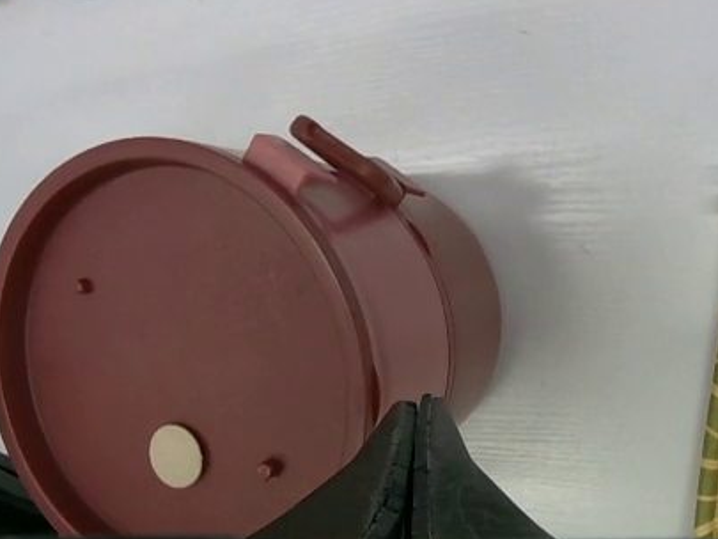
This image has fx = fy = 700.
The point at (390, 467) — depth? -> about 10 cm
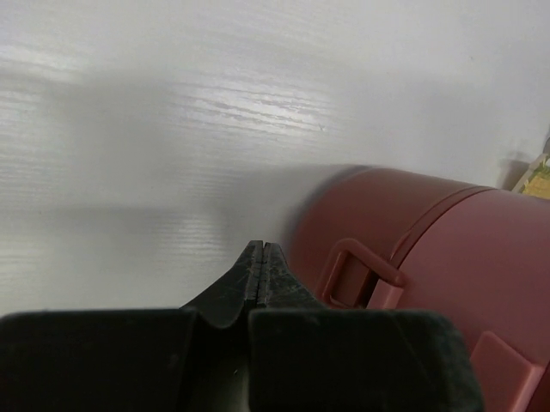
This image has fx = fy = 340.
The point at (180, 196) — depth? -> about 19 cm
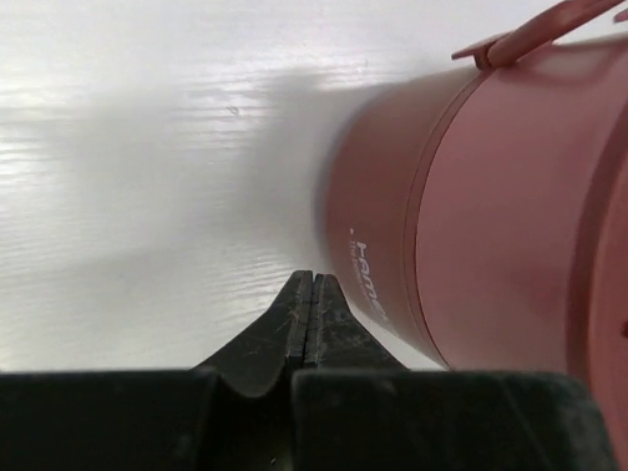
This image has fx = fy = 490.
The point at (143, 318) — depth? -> about 22 cm
